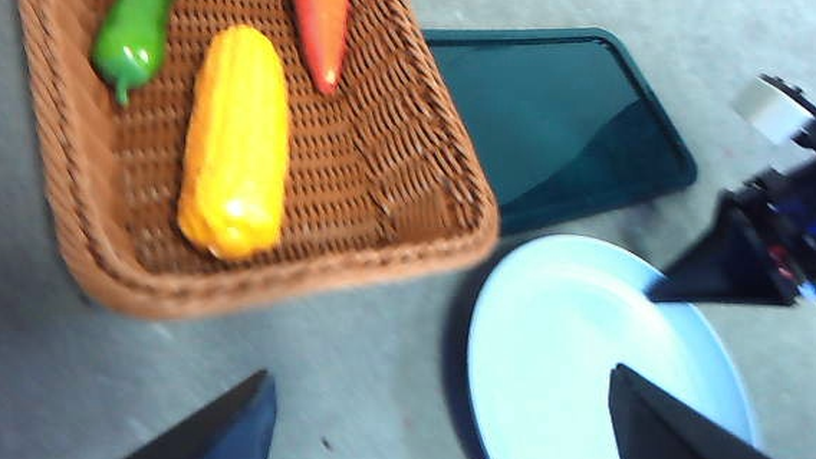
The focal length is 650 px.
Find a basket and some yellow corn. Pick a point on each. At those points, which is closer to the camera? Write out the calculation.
Basket: pixel (391, 199), depth ≈ 37.3 cm
Yellow corn: pixel (230, 202), depth ≈ 28.5 cm
Comparison: 28.5 < 37.3
Closer: yellow corn
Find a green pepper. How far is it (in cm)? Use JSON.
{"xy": [128, 51], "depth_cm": 31.7}
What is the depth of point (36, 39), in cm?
27.3
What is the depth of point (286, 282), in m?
0.271
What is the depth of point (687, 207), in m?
0.529
